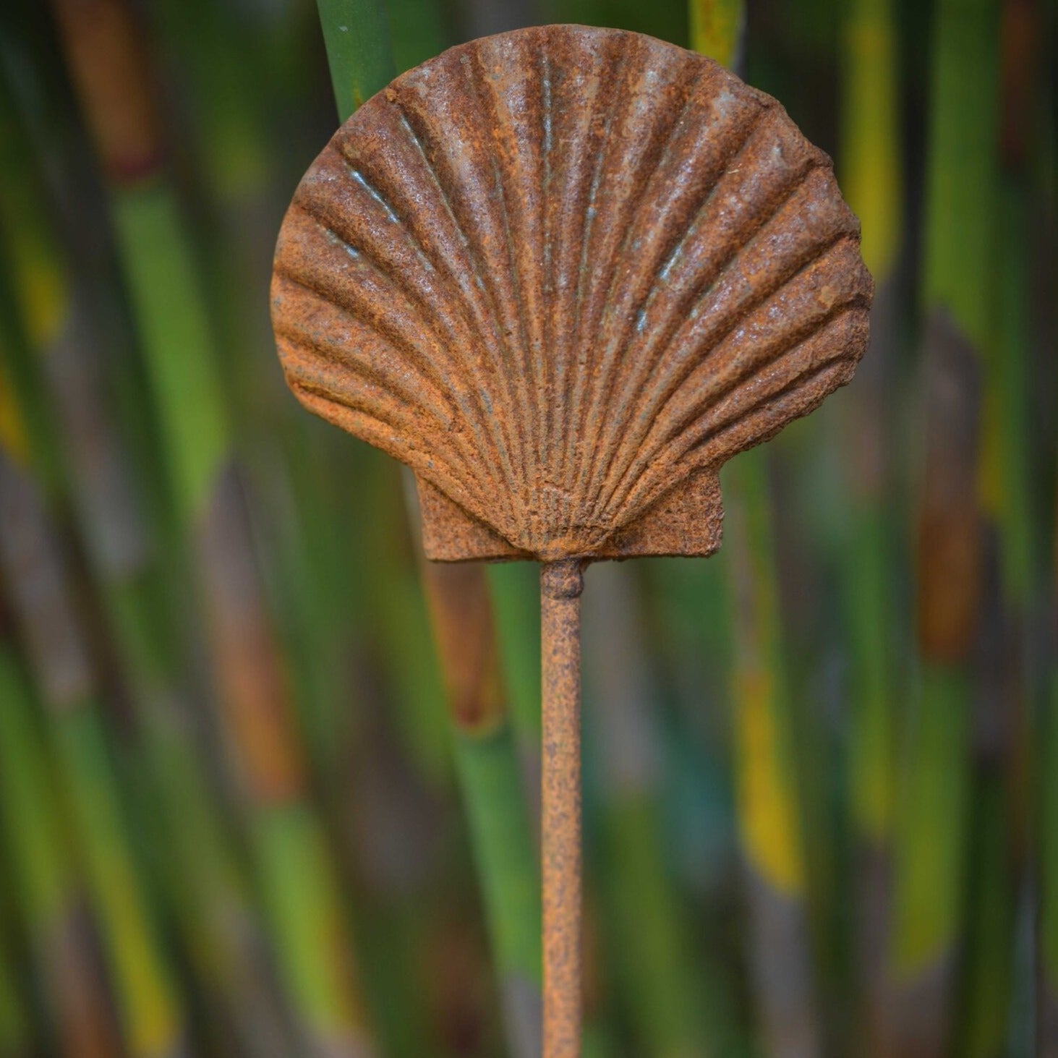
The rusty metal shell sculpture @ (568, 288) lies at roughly 0.243 metres from the camera.
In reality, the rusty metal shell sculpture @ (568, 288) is 0.085 metres wide.
